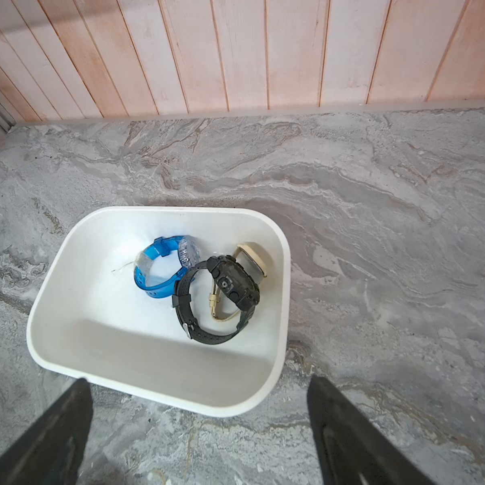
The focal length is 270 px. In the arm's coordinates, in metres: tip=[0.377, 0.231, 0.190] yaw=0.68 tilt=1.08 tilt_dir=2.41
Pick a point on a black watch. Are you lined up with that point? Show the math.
Black watch: pixel (233, 280)
Spot straight below the gripper: (260, 419)
Error right in the picture ≈ -0.006 m
Error up in the picture ≈ 0.092 m
Picture right, in the arm's axes = (cos(yaw), sin(yaw)) = (cos(0.68), sin(0.68)) = (0.778, 0.629)
Picture up, in the arm's axes = (-sin(yaw), cos(yaw)) = (-0.629, 0.778)
Move = error right · picture right + error up · picture up = -0.006 · (0.778, 0.629) + 0.092 · (-0.629, 0.778) = (-0.063, 0.068) m
Target = tip + move = (0.377, 0.231) + (-0.063, 0.068) = (0.314, 0.299) m
Length of the move = √((-0.063)² + 0.068²) = 0.093 m
Lined up (within 0.02 m)? 0.093 ≥ 0.02, so no
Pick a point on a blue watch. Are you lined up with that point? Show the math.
Blue watch: pixel (163, 246)
Spot straight below the gripper: (260, 419)
Error right in the picture ≈ -0.093 m
Error up in the picture ≈ 0.162 m
Picture right, in the arm's axes = (cos(yaw), sin(yaw)) = (cos(0.68), sin(0.68)) = (0.778, 0.629)
Picture up, in the arm's axes = (-sin(yaw), cos(yaw)) = (-0.629, 0.778)
Move = error right · picture right + error up · picture up = -0.093 · (0.778, 0.629) + 0.162 · (-0.629, 0.778) = (-0.174, 0.068) m
Target = tip + move = (0.377, 0.231) + (-0.174, 0.068) = (0.203, 0.299) m
Length of the move = √((-0.174)² + 0.068²) = 0.187 m
Lined up (within 0.02 m)? 0.187 ≥ 0.02, so no
